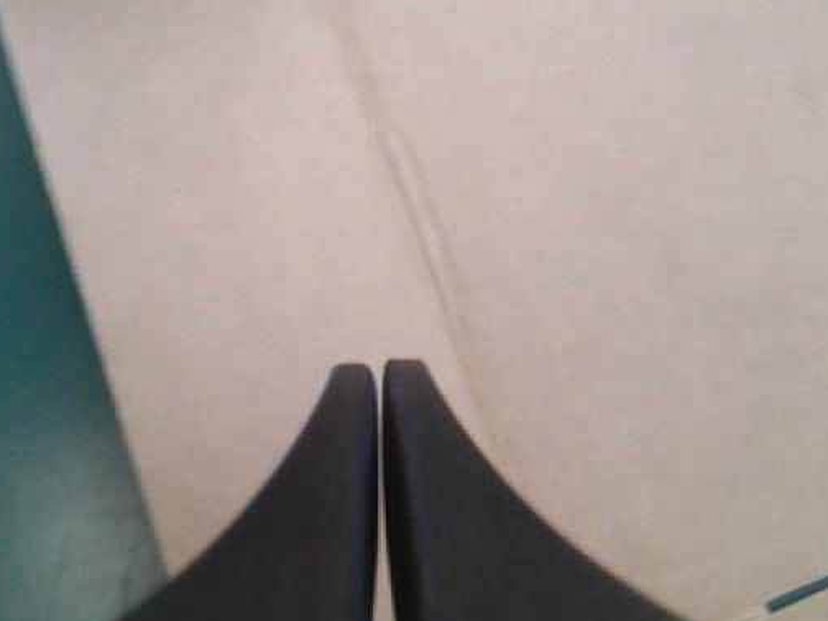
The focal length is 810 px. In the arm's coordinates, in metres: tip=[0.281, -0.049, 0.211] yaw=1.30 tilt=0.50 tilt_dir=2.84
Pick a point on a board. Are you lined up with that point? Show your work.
Board: pixel (592, 184)
Spot straight below the gripper: (370, 367)
Gap right in the picture ≈ 0.074 m
Gap up in the picture ≈ 0.058 m
Picture right, in the arm's axes = (cos(yaw), sin(yaw)) = (cos(1.30), sin(1.30)) = (0.267, 0.964)
Picture up, in the arm's axes = (-sin(yaw), cos(yaw)) = (-0.964, 0.267)
Move = gap right * picture right + gap up * picture up = 0.074 * (0.267, 0.964) + 0.058 * (-0.964, 0.267) = (-0.036, 0.087) m
Target = tip + move = (0.281, -0.049) + (-0.036, 0.087) = (0.245, 0.038) m
Length of the move = sqrt((-0.036)^2 + 0.087^2) = 0.094 m
Lined up (within 0.02 m)? 0.094 >= 0.02, so no
